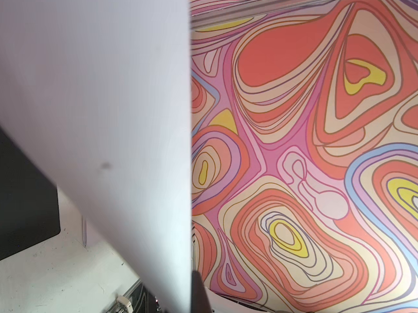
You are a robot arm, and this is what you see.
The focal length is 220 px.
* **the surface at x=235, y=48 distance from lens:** 78.5 cm
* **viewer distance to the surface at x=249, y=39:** 77.0 cm
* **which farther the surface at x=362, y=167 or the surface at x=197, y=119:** The surface at x=197, y=119
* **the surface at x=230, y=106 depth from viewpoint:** 81.2 cm
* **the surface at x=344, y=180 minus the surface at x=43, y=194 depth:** 40.5 cm
